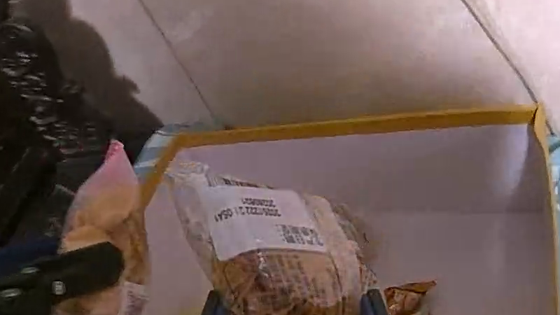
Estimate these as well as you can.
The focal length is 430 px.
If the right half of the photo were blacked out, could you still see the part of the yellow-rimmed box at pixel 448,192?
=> No.
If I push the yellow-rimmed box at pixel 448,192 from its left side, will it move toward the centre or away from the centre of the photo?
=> Away from the centre.
